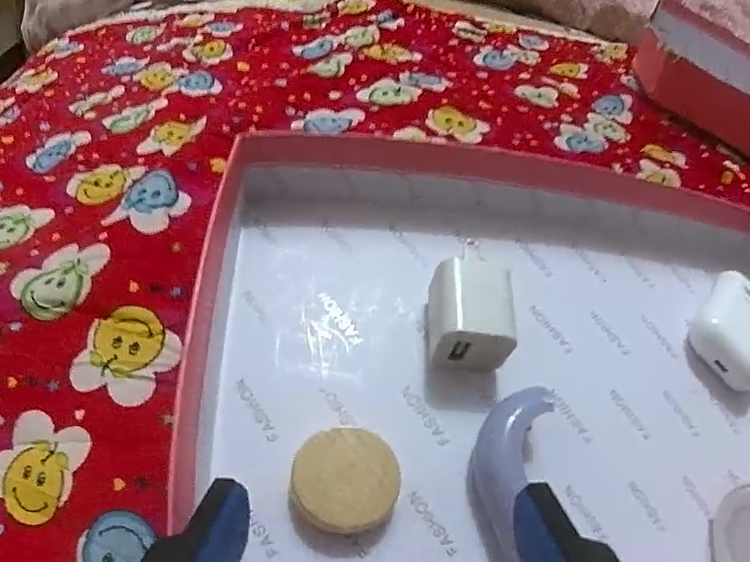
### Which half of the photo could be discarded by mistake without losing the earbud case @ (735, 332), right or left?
left

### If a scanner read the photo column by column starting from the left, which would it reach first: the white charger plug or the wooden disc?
the wooden disc

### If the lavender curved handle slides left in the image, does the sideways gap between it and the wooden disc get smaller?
yes

